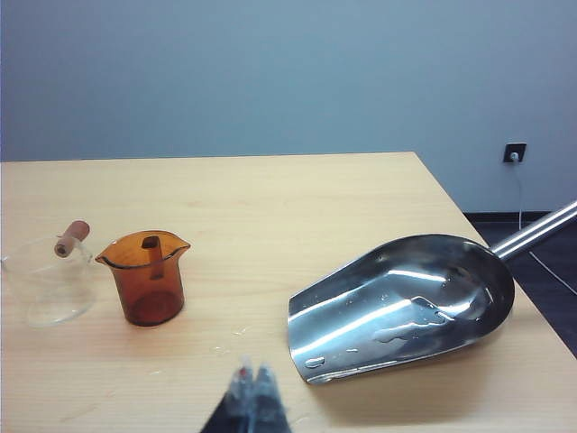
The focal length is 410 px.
the surface at 50,23 farther than the surface at 80,187 by ... 3.0 ft.
camera proximity the surface at 46,206 vs the surface at 104,104 ... The surface at 46,206.
the surface at 51,61 vs the surface at 200,198 farther ... The surface at 51,61.
distance the surface at 80,187 to the surface at 51,61 ... 4.2 ft.
est. distance the surface at 46,206 to the surface at 200,198 ... 0.7 ft.
distance from camera to the surface at 187,20 ... 5.0 ft.
